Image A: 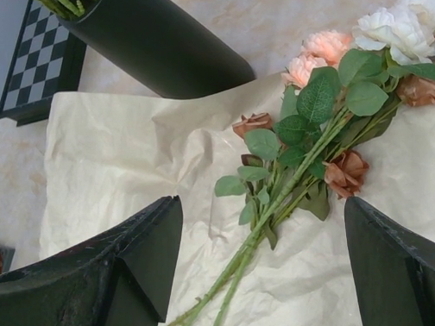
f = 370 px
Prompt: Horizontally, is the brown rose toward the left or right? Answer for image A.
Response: Right.

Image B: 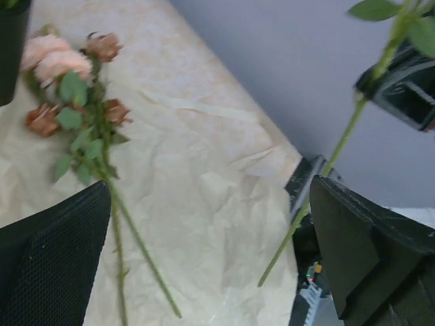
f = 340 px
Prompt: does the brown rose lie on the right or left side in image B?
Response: Left.

